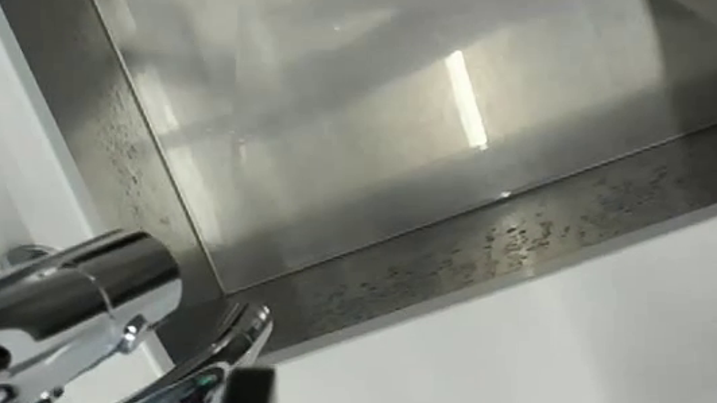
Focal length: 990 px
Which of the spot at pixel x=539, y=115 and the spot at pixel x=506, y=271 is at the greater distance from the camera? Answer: the spot at pixel x=539, y=115
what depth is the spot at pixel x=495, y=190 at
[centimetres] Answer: 65.1 centimetres
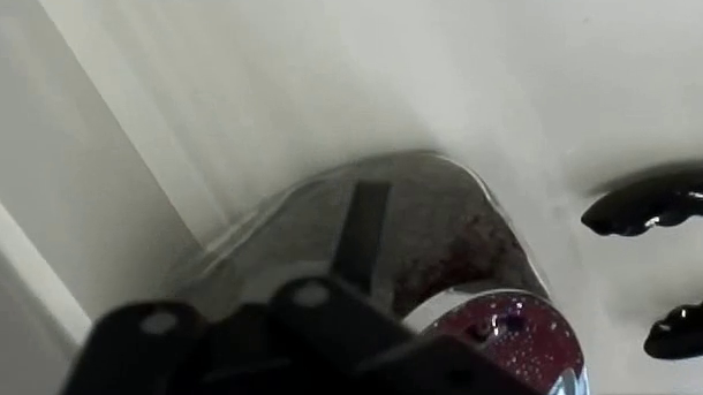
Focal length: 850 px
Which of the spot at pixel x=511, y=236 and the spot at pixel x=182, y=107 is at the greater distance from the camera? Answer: the spot at pixel x=182, y=107
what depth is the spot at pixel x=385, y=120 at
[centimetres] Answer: 46.1 centimetres
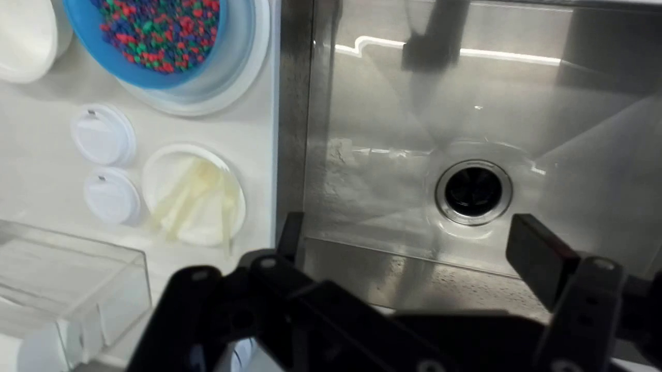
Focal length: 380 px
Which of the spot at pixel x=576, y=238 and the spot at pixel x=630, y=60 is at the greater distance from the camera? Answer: the spot at pixel x=576, y=238
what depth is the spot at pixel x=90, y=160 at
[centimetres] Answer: 52.1 centimetres
